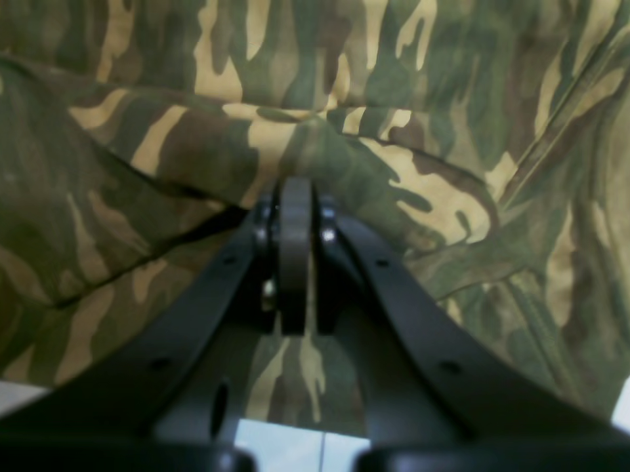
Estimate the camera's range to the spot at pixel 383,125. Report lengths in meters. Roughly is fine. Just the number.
0.16
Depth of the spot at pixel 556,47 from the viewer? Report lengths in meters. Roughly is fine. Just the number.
0.18
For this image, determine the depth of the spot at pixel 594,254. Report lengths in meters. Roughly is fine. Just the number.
0.16
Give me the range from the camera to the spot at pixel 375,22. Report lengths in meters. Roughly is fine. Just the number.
0.18
